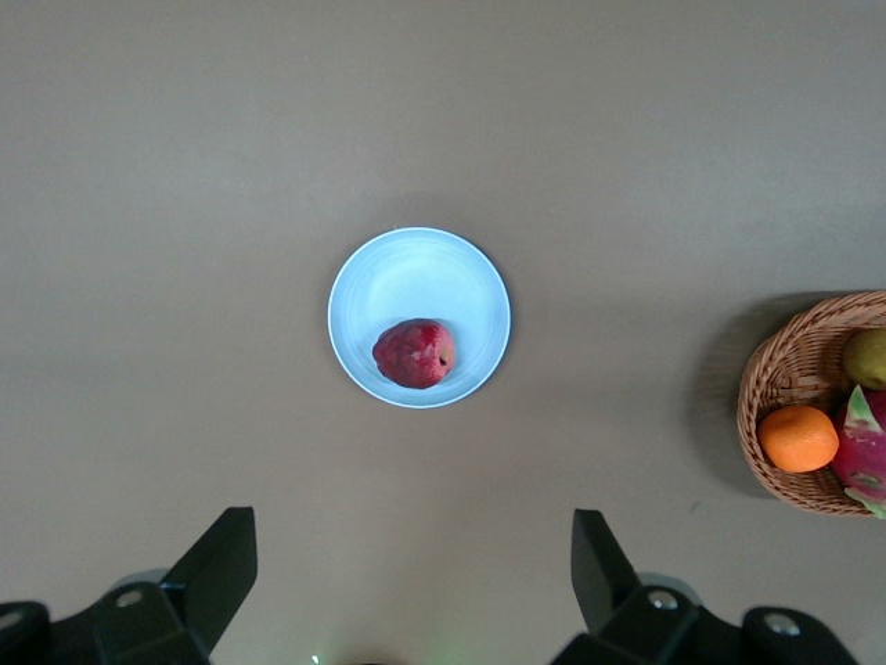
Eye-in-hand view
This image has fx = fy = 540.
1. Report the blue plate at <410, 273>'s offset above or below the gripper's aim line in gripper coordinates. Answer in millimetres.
Up by 96 mm.
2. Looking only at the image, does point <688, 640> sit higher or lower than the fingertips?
Lower.
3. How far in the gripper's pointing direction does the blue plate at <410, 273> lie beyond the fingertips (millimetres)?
438 mm.
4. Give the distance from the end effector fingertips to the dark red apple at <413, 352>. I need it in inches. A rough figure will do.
15 in.
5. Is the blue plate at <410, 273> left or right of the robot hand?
Left.
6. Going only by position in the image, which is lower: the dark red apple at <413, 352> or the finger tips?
The finger tips.
